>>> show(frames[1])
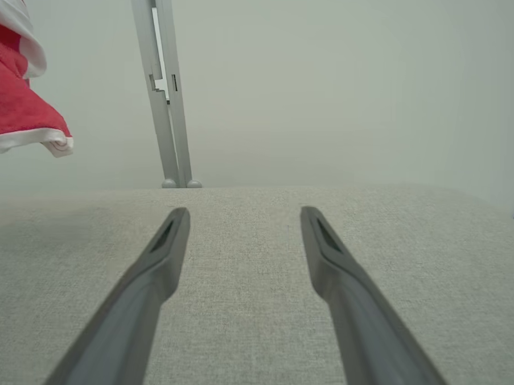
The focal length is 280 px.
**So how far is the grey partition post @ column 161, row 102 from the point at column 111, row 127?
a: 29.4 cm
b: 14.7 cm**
b

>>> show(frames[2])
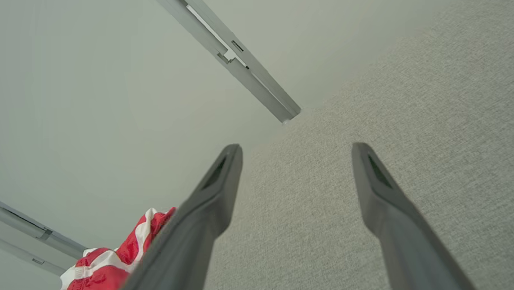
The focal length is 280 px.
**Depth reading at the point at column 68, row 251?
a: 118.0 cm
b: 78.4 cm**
a

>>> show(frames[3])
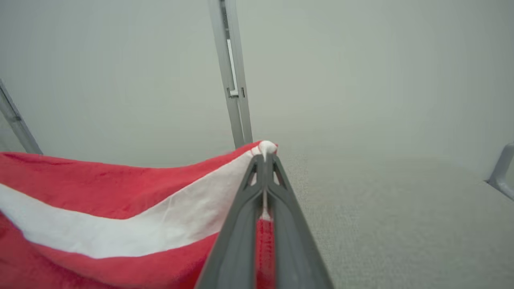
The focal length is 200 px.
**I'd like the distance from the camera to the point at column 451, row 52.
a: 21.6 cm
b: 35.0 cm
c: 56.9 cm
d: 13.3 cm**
c

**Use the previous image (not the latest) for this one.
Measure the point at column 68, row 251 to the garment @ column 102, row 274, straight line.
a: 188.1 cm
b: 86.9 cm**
b

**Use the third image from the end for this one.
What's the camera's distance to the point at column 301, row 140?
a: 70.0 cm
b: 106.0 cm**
a

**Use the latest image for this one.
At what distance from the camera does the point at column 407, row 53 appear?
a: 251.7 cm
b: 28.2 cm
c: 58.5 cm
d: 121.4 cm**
c

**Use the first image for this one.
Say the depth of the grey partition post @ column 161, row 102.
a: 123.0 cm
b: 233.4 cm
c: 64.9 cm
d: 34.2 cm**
c

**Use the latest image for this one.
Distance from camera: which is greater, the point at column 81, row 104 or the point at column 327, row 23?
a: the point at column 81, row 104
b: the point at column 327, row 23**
a

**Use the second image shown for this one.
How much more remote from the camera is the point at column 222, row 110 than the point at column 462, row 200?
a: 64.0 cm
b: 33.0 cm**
a

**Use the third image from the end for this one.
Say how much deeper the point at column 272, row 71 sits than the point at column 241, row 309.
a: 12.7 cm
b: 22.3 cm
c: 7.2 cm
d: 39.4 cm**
d

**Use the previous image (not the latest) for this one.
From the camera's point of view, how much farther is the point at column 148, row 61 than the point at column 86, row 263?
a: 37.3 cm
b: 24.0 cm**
b

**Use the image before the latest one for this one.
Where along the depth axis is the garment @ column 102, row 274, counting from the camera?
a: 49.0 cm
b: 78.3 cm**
a

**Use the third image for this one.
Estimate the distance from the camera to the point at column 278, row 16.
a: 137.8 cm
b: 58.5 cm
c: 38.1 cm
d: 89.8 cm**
b

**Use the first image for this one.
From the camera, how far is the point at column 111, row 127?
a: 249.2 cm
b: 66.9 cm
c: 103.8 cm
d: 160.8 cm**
b

